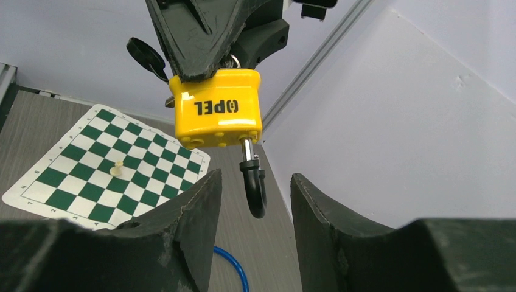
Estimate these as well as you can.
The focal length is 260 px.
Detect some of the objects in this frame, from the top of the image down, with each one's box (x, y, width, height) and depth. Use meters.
green white checkerboard: [2, 105, 207, 124], 0.586 m
small beige chess piece: [110, 161, 13, 15], 0.587 m
blue cable: [214, 246, 35, 46], 0.601 m

